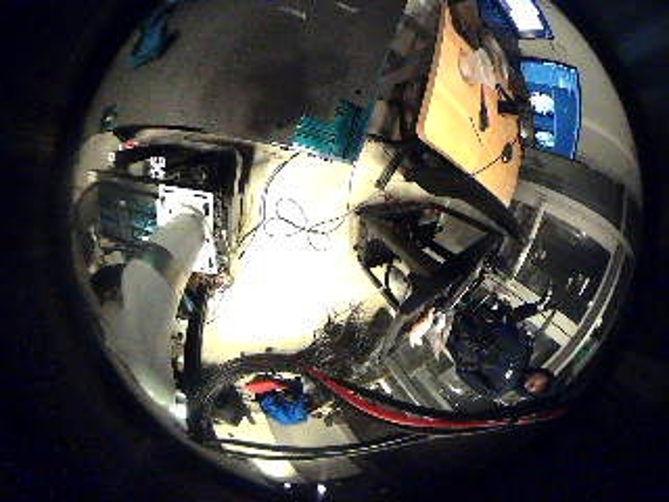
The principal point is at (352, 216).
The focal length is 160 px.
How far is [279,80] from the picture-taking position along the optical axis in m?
0.156

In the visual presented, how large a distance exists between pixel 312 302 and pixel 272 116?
1671 mm

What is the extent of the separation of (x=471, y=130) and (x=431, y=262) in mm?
530

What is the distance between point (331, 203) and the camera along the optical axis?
45.12 inches

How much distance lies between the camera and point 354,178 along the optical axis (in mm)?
1154

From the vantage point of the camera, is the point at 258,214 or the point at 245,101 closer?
the point at 245,101

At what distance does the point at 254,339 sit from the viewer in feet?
4.145

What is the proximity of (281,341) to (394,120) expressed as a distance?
8.668 ft

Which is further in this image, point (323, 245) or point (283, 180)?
point (323, 245)

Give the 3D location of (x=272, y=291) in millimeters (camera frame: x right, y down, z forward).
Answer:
(-734, 705, 1192)

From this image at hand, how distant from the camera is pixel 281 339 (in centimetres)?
143.2

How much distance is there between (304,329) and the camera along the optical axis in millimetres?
1524

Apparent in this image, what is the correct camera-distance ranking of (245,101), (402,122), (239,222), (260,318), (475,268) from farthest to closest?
(260,318) → (402,122) → (239,222) → (475,268) → (245,101)

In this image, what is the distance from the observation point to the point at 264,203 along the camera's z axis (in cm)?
92.3

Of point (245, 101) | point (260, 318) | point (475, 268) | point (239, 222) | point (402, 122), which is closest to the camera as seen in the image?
point (245, 101)

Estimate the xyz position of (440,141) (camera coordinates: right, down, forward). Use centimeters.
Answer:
(20.6, -17.3, 33.4)

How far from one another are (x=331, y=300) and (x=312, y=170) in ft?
4.382

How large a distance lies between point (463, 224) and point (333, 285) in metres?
1.591

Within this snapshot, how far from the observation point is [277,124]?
180 mm

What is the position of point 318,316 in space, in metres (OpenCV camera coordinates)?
(-0.421, 1.193, 1.552)

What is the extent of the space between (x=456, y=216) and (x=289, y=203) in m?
1.316

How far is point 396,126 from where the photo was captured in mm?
1137

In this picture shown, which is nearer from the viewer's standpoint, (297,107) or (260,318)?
(297,107)
